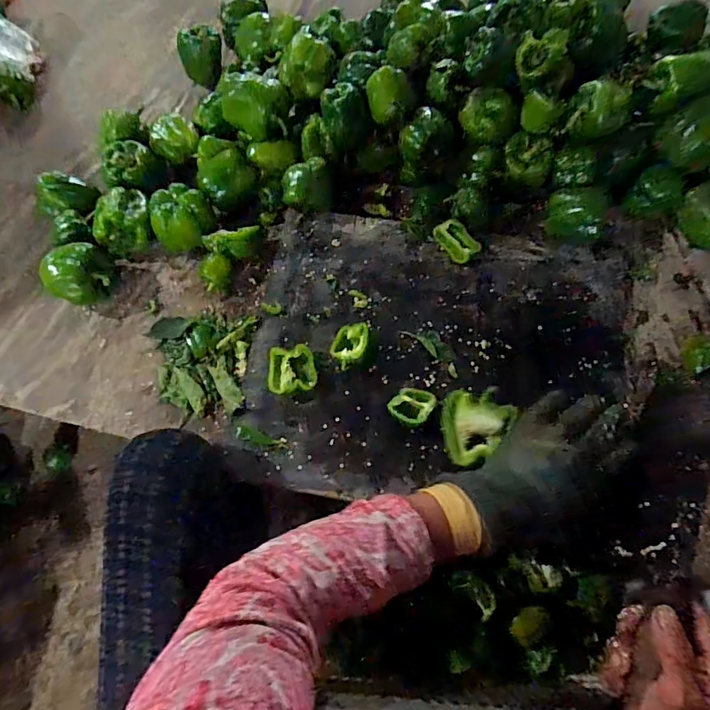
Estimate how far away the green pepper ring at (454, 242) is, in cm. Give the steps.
Edge pixels: (439, 224), (472, 260)
Actual span ≈ 6.4 cm
Apparent span = sqrt((472 - 439)^2 + (260 - 224)^2) = 49 px
Focal length ≈ 450 px
Depth = focal length * actual span / apparent span = 450 * 6.4 / 49 = 58.8 cm
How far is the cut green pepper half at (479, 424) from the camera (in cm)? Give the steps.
Edge pixels: (464, 390), (464, 468)
Actual span ≈ 8.2 cm
Apparent span = 468 - 390 = 78 px
Depth = focal length * actual span / apparent span = 450 * 8.2 / 78 = 47.3 cm
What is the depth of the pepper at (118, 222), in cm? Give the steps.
Edge pixels: (121, 186), (121, 258)
Actual span ≈ 9.8 cm
Apparent span = 258 - 186 = 72 px
Depth = focal length * actual span / apparent span = 450 * 9.8 / 72 = 61.2 cm
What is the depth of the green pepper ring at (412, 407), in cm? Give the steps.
Edge pixels: (429, 391), (401, 423)
Actual span ≈ 4.7 cm
Apparent span = sqrt((429 - 401)^2 + (423 - 391)^2) = 43 px
Depth = focal length * actual span / apparent span = 450 * 4.7 / 43 = 49.2 cm
